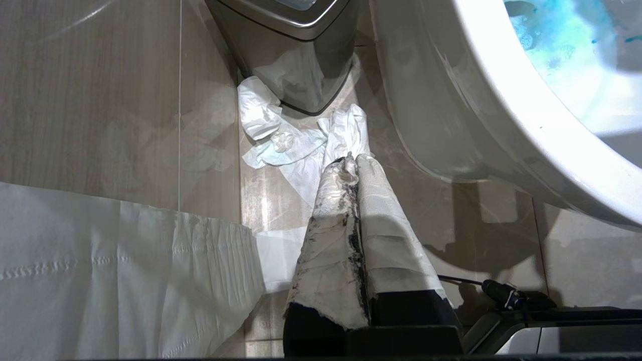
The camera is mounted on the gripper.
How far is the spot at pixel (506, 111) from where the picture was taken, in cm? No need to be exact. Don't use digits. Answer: twenty-eight centimetres
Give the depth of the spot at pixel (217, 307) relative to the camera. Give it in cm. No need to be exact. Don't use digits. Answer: twenty-six centimetres
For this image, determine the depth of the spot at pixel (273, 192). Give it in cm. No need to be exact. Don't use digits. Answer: seventy-one centimetres
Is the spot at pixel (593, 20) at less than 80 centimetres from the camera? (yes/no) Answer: yes
